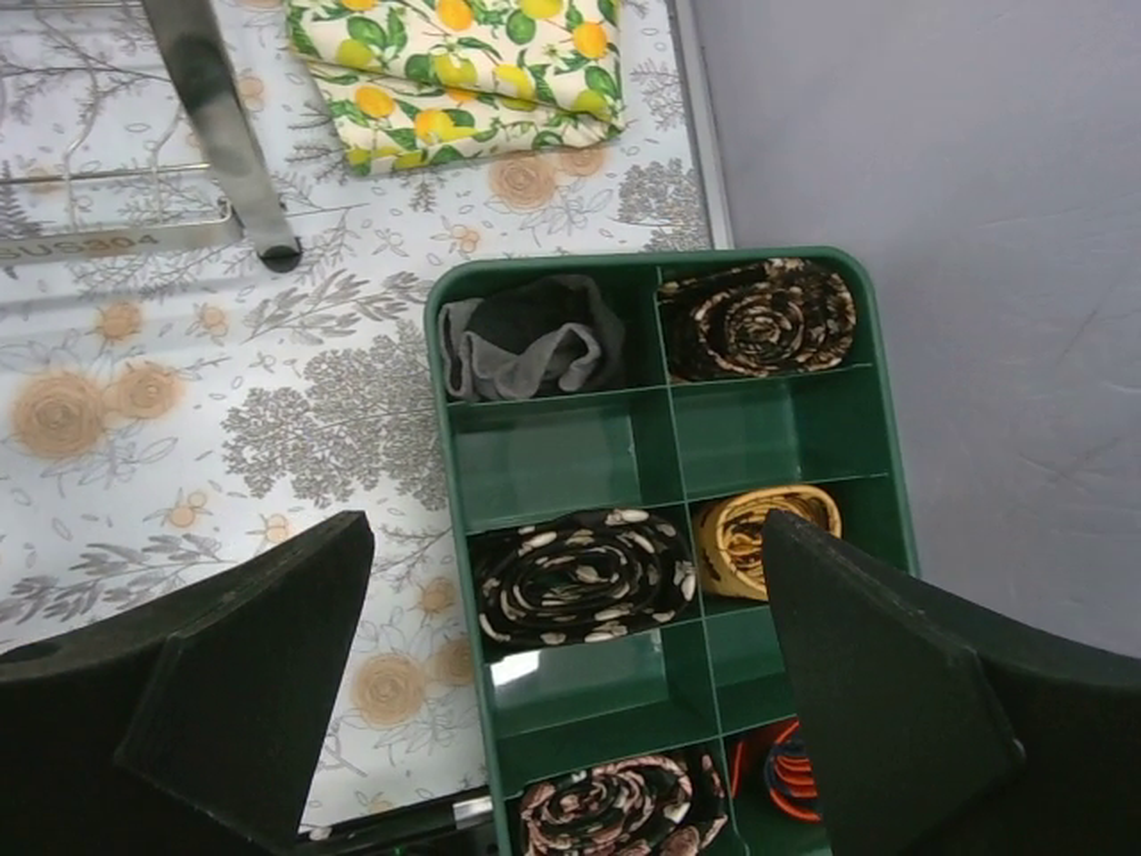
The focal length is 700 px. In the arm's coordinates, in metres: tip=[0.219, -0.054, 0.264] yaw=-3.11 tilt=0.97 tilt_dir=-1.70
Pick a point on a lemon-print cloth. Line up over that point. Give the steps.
Lemon-print cloth: pixel (425, 81)
Where the gripper would land: (465, 506)
Offset right in the picture ≈ -0.028 m
Offset up in the picture ≈ 0.235 m
Picture right, in the arm's axes = (cos(yaw), sin(yaw)) = (cos(-3.11), sin(-3.11)) = (-1.000, -0.032)
Picture up, in the arm's axes = (-sin(yaw), cos(yaw)) = (0.032, -1.000)
Move = offset right · picture right + offset up · picture up = -0.028 · (-1.000, -0.032) + 0.235 · (0.032, -1.000) = (0.036, -0.234) m
New position = tip + move = (0.219, -0.054) + (0.036, -0.234) = (0.255, -0.288) m
Distance to move = √(0.036² + (-0.234)²) = 0.237 m
Lined up before the move (within 0.02 m)? 0.237 ≥ 0.02, so no
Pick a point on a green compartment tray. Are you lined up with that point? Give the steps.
Green compartment tray: pixel (651, 444)
Where the gripper would land: (465, 506)
Offset right in the picture ≈ 0.101 m
Offset up in the picture ≈ 0.034 m
Picture right, in the arm's axes = (cos(yaw), sin(yaw)) = (cos(-3.11), sin(-3.11)) = (-1.000, -0.032)
Picture up, in the arm's axes = (-sin(yaw), cos(yaw)) = (0.032, -1.000)
Move = offset right · picture right + offset up · picture up = 0.101 · (-1.000, -0.032) + 0.034 · (0.032, -1.000) = (-0.100, -0.037) m
New position = tip + move = (0.219, -0.054) + (-0.100, -0.037) = (0.119, -0.091) m
Distance to move = √((-0.100)² + (-0.037)²) = 0.107 m
Lined up (within 0.02 m)? 0.107 ≥ 0.02, so no
